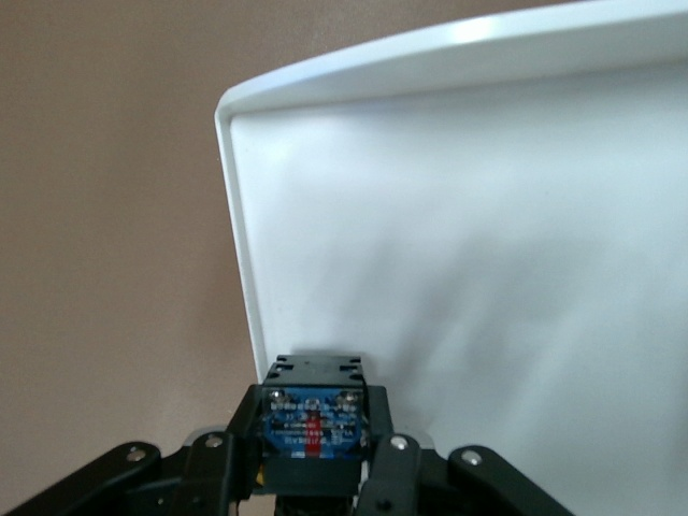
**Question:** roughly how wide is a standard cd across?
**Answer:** a standard cd is about 12 cm across.

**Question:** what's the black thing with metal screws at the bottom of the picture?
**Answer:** a robot gripper

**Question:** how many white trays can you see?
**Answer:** there's one white tray, partly in view.

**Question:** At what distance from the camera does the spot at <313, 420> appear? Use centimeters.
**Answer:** 13.1cm.

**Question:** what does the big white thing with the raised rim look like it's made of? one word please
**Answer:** plastic

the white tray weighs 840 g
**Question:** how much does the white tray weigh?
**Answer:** the white tray weighs 840 g.

